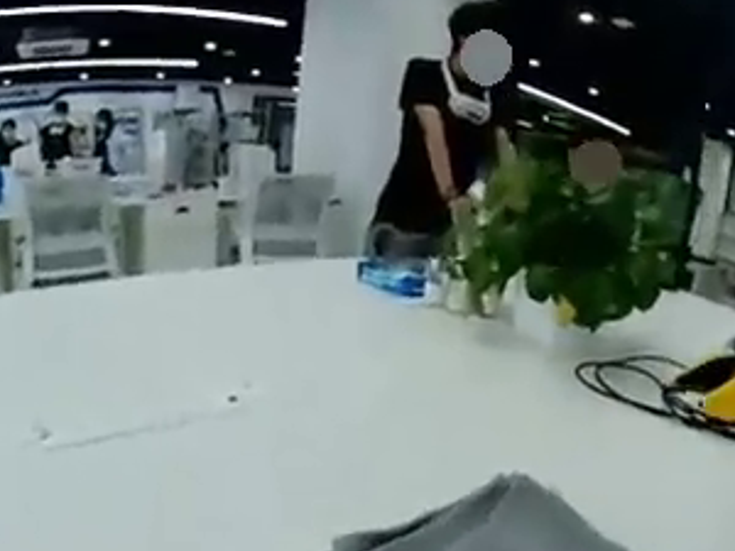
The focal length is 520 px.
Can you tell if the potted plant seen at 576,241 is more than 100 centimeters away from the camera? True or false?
false
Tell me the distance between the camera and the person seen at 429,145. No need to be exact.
About 170 centimeters.
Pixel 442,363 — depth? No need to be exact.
68 centimeters from the camera.
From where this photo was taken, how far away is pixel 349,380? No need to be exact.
Pixel 349,380 sits about 60 centimeters away.
